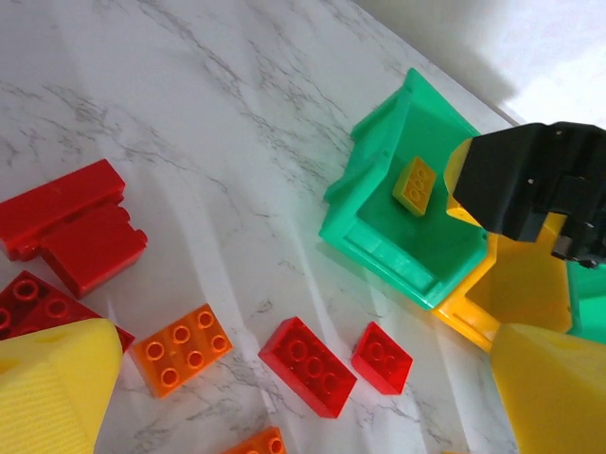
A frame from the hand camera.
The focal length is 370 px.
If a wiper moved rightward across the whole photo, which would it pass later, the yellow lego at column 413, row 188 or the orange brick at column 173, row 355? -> The yellow lego.
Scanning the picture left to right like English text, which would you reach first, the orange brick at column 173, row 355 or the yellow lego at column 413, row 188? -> The orange brick.
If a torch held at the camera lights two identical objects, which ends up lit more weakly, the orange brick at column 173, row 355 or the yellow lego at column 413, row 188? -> The yellow lego.
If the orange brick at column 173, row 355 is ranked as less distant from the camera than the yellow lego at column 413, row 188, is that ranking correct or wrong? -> Correct.
